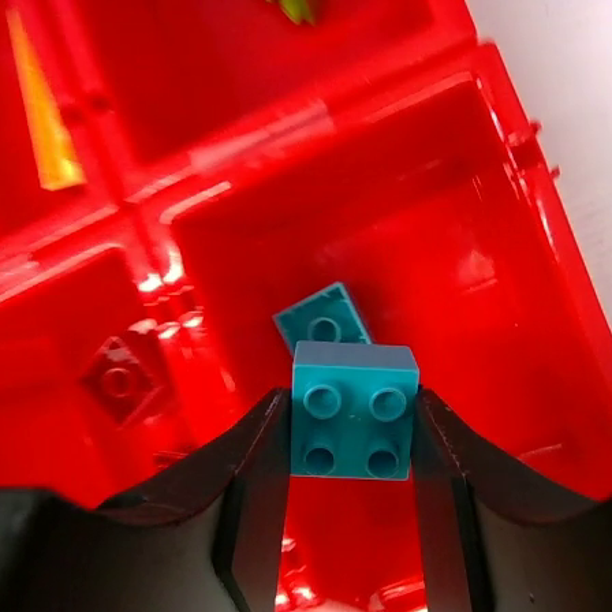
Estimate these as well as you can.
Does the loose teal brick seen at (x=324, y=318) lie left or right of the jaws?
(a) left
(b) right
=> (a) left
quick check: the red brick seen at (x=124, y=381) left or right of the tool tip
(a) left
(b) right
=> (a) left
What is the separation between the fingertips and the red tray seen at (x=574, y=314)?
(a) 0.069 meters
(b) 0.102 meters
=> (a) 0.069 meters
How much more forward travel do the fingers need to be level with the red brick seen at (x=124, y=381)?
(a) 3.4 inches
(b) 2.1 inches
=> (b) 2.1 inches
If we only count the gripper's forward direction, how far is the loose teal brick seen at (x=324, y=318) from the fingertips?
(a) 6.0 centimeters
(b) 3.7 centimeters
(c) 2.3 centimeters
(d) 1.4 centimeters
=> (a) 6.0 centimeters
